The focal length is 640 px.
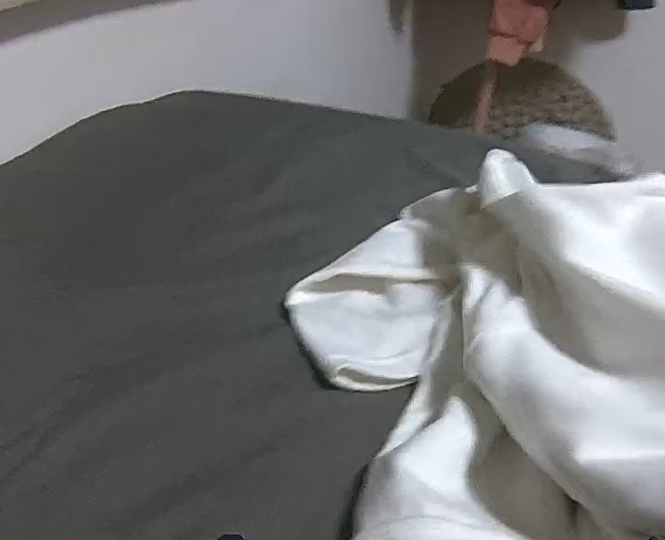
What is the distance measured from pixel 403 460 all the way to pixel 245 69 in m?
0.719

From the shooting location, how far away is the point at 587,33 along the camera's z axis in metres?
1.423

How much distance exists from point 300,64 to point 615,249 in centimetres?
82.5

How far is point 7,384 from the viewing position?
0.253 metres

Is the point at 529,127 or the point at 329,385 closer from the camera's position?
the point at 329,385

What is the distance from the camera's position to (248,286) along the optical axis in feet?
1.082

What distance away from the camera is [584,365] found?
0.702 feet

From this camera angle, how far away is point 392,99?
1.454 meters

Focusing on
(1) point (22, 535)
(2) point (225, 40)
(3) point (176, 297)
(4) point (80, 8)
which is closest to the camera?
(1) point (22, 535)

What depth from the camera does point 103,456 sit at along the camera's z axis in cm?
22.4

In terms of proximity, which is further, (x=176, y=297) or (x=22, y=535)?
(x=176, y=297)

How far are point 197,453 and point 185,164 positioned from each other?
287 millimetres

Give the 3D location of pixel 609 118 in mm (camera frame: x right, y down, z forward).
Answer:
(664, -399, 1481)

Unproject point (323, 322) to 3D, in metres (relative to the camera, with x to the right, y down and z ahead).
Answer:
(-0.004, 0.024, 0.299)

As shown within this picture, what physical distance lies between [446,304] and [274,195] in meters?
0.173

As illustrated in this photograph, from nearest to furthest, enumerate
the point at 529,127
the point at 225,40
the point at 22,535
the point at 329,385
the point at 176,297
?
the point at 22,535
the point at 329,385
the point at 176,297
the point at 225,40
the point at 529,127

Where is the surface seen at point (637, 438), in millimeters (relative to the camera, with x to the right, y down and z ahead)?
(96, 52, 184)

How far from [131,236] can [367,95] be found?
1006 millimetres

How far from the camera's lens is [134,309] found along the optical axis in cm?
30.7

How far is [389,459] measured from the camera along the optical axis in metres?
0.213

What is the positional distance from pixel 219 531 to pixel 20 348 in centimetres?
14.2

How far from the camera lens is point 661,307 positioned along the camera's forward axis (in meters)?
0.201

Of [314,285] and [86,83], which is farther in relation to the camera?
[86,83]
